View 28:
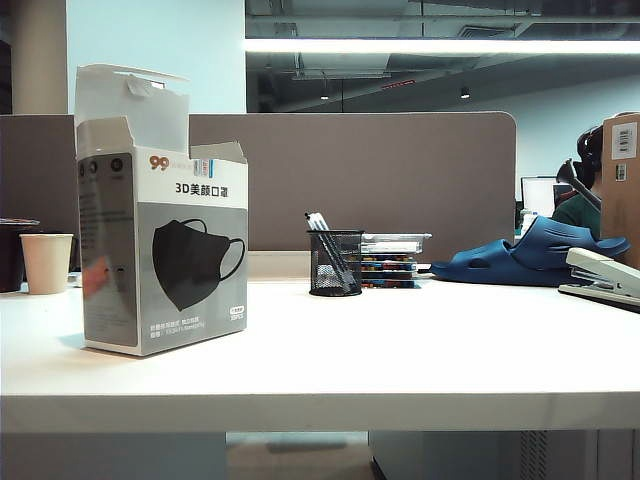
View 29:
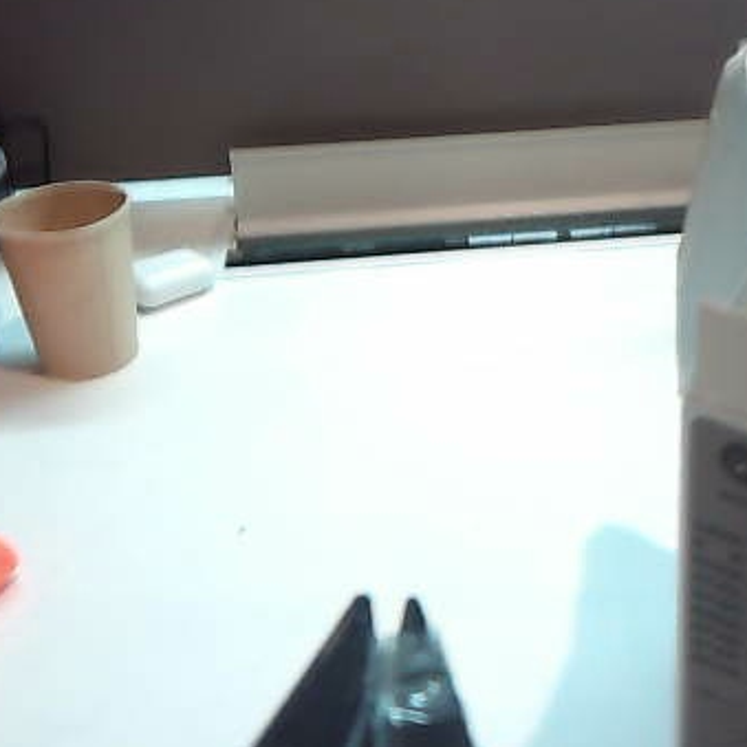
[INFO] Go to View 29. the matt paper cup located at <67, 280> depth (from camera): 536 millimeters
